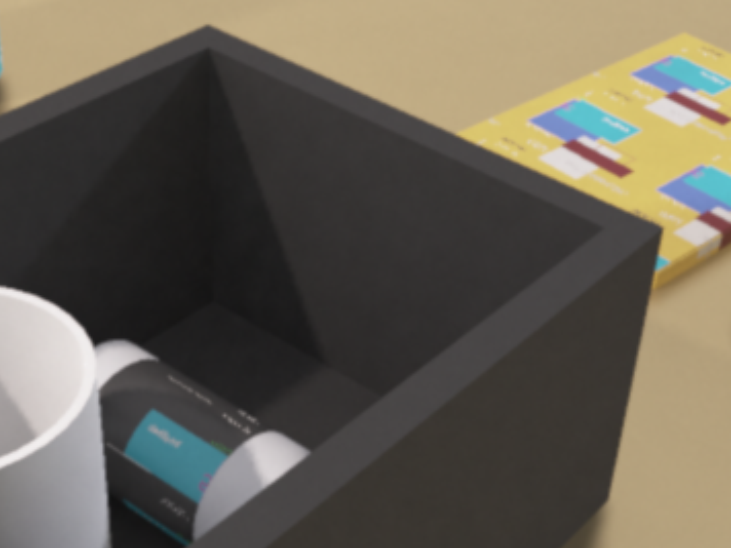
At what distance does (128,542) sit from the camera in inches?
19.44

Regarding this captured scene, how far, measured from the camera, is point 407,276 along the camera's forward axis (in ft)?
1.714

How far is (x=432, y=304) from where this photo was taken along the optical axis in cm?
52.0

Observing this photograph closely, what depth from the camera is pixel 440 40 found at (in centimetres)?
82.2

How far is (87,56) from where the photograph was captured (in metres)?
0.784

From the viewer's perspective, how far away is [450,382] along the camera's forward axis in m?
0.388

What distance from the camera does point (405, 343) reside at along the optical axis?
53.9 cm
